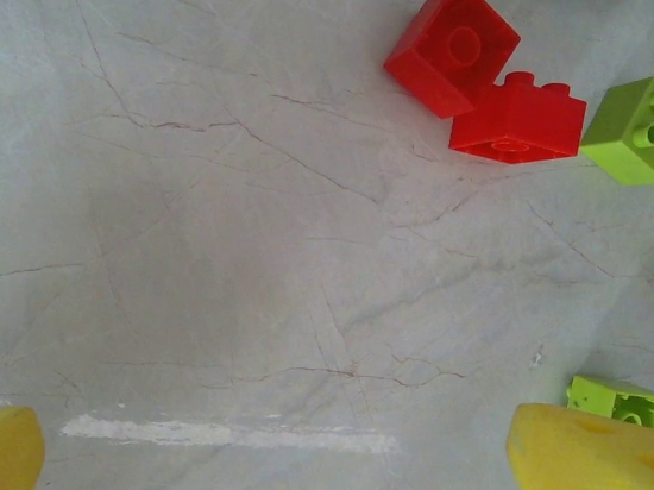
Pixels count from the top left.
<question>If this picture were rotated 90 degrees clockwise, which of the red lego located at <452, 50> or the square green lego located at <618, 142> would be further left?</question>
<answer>The square green lego</answer>
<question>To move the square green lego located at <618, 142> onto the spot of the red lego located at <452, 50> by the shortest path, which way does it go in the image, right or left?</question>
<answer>Left</answer>
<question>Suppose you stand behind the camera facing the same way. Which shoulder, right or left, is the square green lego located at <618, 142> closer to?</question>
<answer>Right</answer>
